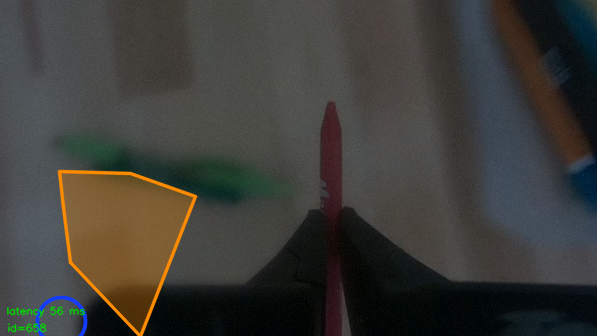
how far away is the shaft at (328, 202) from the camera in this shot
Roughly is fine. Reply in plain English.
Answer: The camera sees the shaft at (328, 202) at a depth of 4 inches.
